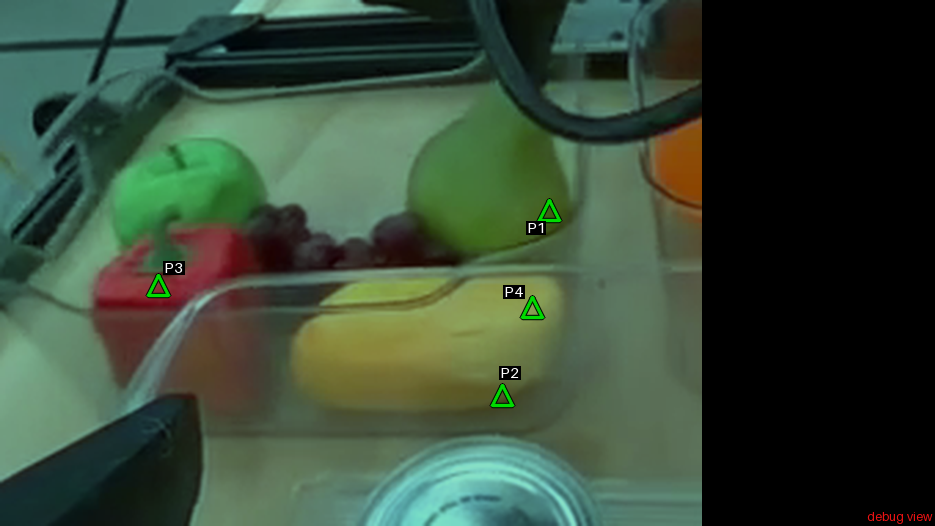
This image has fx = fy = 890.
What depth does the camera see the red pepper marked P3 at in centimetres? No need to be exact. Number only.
38
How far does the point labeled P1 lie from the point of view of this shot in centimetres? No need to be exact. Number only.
41
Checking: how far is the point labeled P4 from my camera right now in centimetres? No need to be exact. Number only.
35
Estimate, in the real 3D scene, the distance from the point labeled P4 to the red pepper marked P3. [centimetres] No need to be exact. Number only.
15
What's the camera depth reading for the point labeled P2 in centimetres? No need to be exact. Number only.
36
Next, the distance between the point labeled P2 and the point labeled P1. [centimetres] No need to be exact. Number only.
10
